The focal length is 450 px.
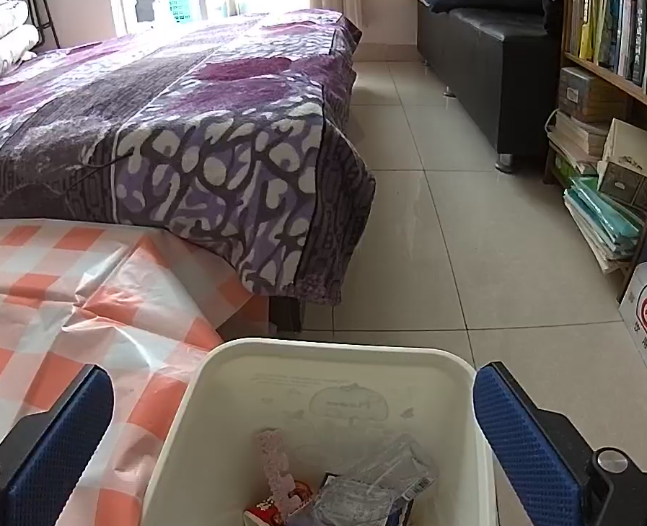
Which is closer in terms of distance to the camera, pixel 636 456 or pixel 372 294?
pixel 636 456

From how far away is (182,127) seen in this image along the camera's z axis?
551 mm

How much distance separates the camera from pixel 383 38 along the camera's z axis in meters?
2.270

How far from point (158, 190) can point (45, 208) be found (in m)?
0.205

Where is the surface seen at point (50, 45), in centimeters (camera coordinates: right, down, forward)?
(-177.5, -142.1, 226.3)

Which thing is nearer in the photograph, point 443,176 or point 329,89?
point 329,89

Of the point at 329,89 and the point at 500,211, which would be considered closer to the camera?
the point at 329,89

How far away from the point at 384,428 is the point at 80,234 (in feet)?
1.433

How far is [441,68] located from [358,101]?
0.394 meters

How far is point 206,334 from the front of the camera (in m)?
0.421

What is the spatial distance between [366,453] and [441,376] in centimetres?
14.5

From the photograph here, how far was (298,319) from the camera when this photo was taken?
721 mm

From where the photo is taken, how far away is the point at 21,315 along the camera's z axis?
15.25 inches

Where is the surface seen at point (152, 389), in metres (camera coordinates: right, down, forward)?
(-0.132, 0.100, 0.319)

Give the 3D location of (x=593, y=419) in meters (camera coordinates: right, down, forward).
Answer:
(0.409, 0.237, 0.550)

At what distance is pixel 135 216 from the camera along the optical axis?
1.846ft

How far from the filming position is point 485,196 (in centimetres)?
107.4

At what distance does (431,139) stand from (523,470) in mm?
1404

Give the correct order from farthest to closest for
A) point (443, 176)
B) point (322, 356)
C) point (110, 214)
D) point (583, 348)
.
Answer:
point (443, 176) > point (583, 348) > point (110, 214) > point (322, 356)

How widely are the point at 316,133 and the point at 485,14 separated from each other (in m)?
1.074

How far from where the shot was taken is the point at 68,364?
0.340 meters

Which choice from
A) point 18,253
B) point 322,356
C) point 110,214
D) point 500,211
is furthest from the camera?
point 500,211

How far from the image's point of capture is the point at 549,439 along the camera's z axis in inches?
3.05
